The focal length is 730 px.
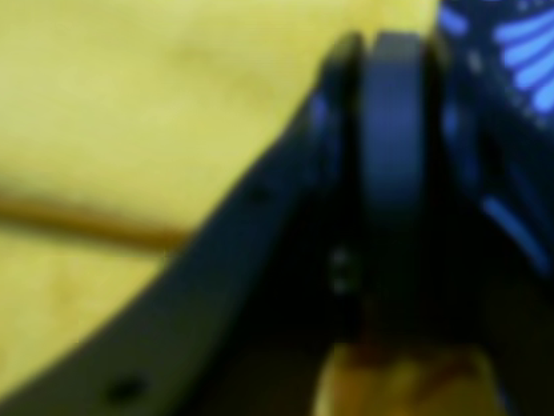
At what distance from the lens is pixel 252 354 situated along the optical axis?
0.073 metres

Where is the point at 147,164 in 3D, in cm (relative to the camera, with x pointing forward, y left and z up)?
(12.4, 2.0, 0.7)

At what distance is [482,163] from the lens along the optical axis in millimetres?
86

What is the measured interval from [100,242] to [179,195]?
0.047ft

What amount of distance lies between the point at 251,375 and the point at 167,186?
55mm

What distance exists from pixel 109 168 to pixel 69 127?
0.39 inches

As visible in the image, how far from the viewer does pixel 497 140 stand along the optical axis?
0.086 m

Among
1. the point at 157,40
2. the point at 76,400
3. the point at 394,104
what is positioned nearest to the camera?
the point at 76,400

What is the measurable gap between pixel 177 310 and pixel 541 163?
4.4 centimetres

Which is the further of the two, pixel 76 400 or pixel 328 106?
pixel 328 106

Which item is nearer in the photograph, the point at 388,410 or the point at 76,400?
the point at 76,400

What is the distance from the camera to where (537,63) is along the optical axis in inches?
4.64

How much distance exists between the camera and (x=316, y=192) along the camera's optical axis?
0.088 m

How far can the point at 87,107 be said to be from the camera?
0.128m

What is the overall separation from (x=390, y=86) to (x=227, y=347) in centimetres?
4.2

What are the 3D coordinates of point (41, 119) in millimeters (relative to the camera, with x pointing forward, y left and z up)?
(128, 37, 15)

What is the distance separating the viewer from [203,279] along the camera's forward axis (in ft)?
0.248

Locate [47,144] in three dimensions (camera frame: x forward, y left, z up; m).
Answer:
(0.127, 0.036, 0.011)

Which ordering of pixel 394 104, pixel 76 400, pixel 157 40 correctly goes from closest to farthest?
pixel 76 400 → pixel 394 104 → pixel 157 40

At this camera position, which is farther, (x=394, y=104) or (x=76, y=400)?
(x=394, y=104)

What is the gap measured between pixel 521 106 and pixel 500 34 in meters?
0.014

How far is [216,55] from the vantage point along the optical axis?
0.410 ft

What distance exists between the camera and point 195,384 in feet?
0.207
